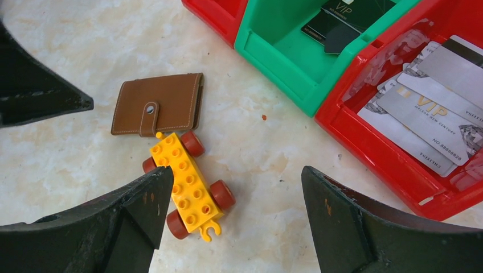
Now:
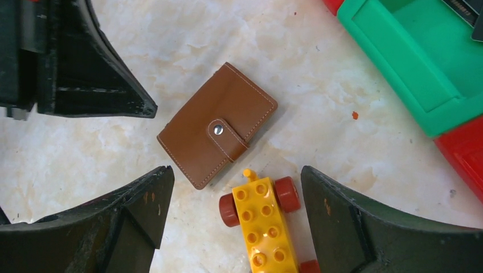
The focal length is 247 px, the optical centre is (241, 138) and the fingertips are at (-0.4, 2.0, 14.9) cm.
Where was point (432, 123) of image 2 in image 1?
[308, 106]
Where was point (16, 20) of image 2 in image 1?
out of view
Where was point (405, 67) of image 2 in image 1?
[283, 74]
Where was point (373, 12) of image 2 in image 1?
[255, 42]
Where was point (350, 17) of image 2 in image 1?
[242, 48]
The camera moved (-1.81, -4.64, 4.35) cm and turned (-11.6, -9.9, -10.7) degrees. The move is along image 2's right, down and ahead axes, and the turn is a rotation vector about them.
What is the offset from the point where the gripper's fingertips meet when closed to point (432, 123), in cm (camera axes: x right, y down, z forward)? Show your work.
Match in image 1: (308, 106)
Lens distortion: small
Without the rotation = (308, 106) rotated by (11.6, 9.9, 10.7) degrees = (371, 68)
Shift in x = 371 - 432 = -61 px
Pixels from centre = 371 - 241 = 130 px
Depth = (focal length * move right - pixels from centre * move ahead) / shift = (247 * (-1.81) - 130 * 4.35) / (-61) = (-447.07 - 565.5) / (-61) = -1012.57 / (-61) = 16.6 cm
Right of the camera ≈ 13.0 cm
Down from the camera ≈ -1.0 cm
Offset = (right, down, depth) - fingertips = (13.0, -1.0, 16.6) - (-0.4, 2.0, 14.9) = (13.4, -3.0, 1.7) cm
Between the fingers? no
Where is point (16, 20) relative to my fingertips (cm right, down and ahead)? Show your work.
Match in image 1: out of view, so can't triangulate
Estimated depth ≈ 13.4 cm
Right of the camera = (x - centre x) * depth / focal length = (16 - 241) * 13.4 / 247 = -12.2 cm
Down from the camera = (y - centre y) * depth / focal length = (20 - 138) * 13.4 / 247 = -6.4 cm
Offset = (right, down, depth) - fingertips = (-12.2, -6.4, 13.4) - (-0.4, 2.0, 14.9) = (-11.8, -8.4, -1.5) cm
Between the fingers? no
